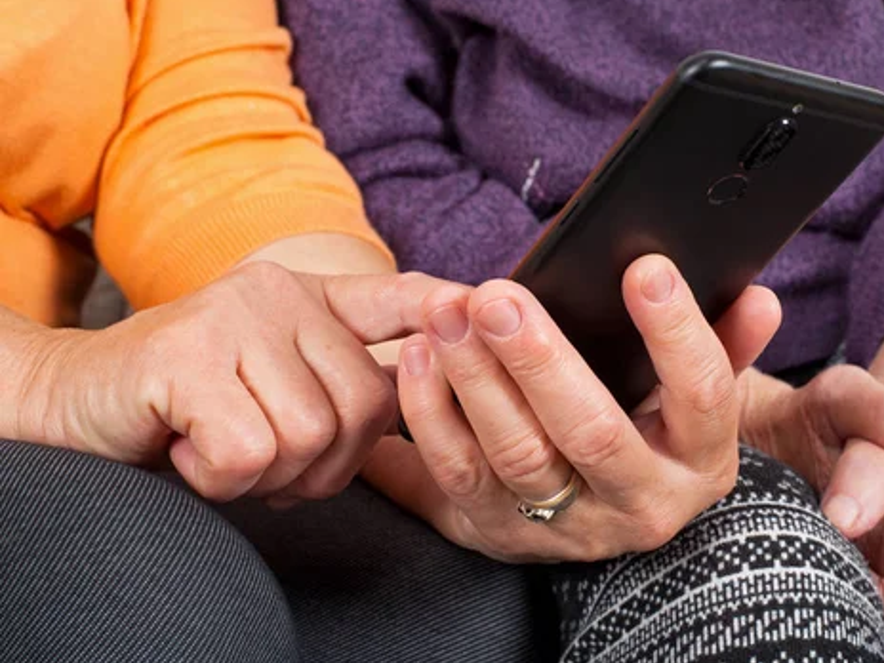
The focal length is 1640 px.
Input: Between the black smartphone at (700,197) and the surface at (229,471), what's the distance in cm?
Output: About 20.7 cm apart.
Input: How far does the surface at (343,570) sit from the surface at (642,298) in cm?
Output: About 20.6 cm apart.
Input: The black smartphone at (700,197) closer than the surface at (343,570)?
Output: yes
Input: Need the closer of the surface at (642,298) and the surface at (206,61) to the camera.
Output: It's the surface at (642,298).
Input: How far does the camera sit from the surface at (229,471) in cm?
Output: 62.2 cm or so.
